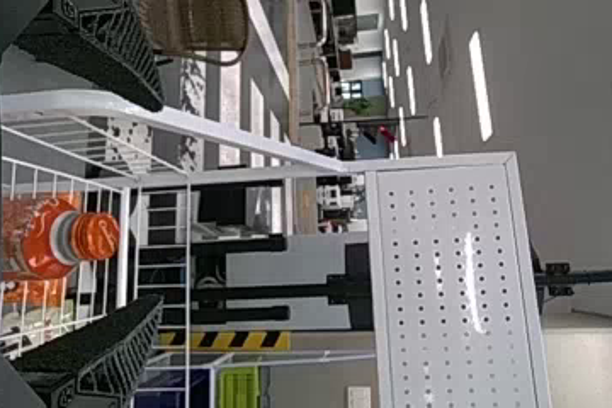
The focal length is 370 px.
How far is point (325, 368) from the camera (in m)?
1.999
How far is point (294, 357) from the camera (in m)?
2.011
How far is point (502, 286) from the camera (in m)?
0.440
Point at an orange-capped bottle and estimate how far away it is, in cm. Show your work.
Location: (55, 237)
Edges: (60, 199), (60, 277)
Size in the image = 277 − 199 = 78 px
True size ≈ 6.2 cm
Depth = focal length × true size ÷ size in the image = 370 × 6.2 ÷ 78 = 29.4 cm
